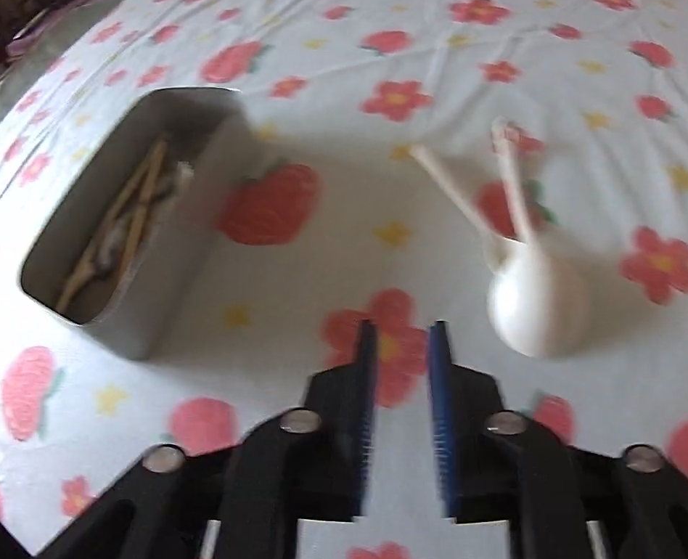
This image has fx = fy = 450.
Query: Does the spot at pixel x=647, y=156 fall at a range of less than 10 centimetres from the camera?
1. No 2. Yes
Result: 1.
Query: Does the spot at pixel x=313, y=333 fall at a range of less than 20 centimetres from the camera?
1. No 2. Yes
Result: 1.
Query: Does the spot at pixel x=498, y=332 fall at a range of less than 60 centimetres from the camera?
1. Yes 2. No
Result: 1.
